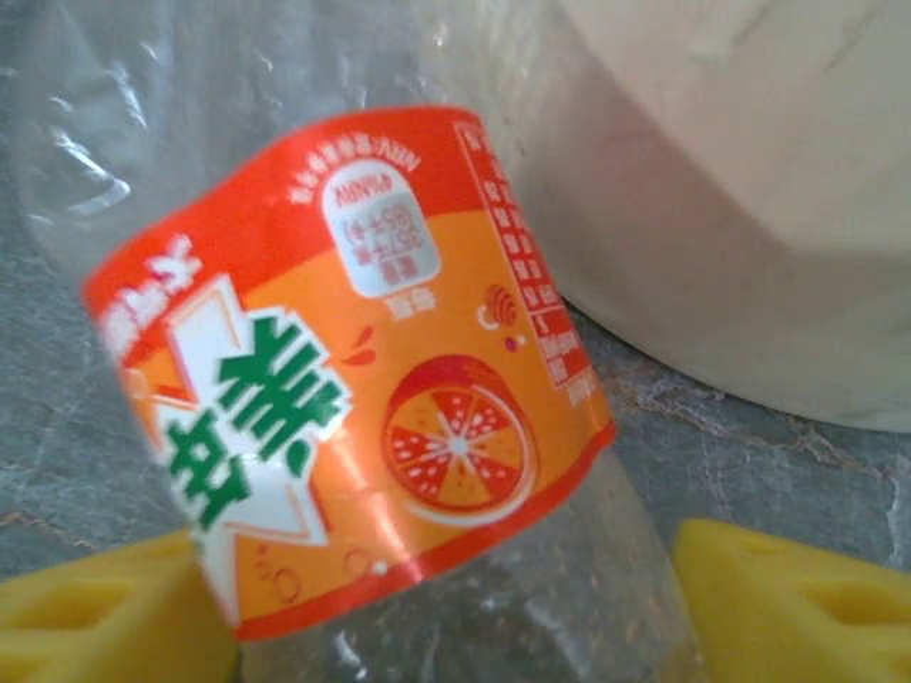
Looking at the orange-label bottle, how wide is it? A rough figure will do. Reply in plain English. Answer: Roughly 5 cm.
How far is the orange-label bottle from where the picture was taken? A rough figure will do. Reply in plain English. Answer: Maybe 5 cm.
